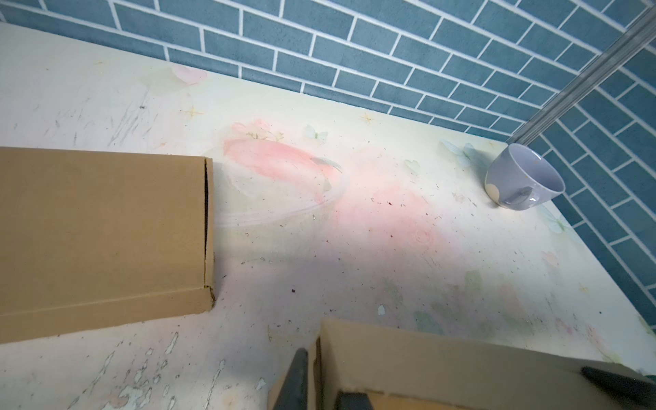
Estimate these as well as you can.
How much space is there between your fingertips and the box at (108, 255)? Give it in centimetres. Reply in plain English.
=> Measured from the fingertips, the box at (108, 255) is 18.9 cm away.
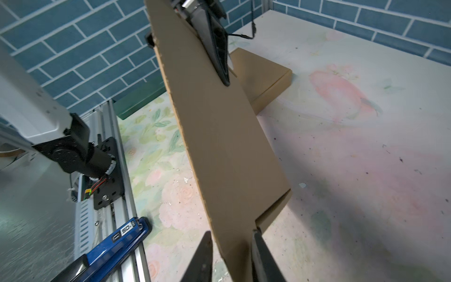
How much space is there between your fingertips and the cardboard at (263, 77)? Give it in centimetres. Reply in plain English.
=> Measured from the fingertips, the cardboard at (263, 77) is 37.7 cm away.
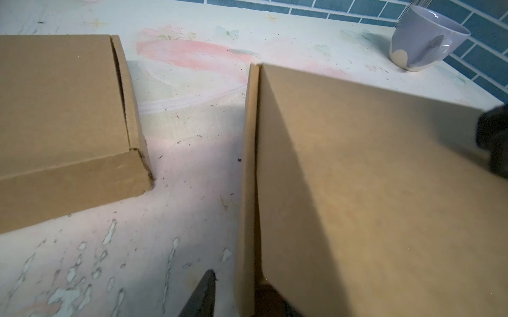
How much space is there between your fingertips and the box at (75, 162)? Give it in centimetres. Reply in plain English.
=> Measured from the fingertips, the box at (75, 162) is 11.6 cm away.
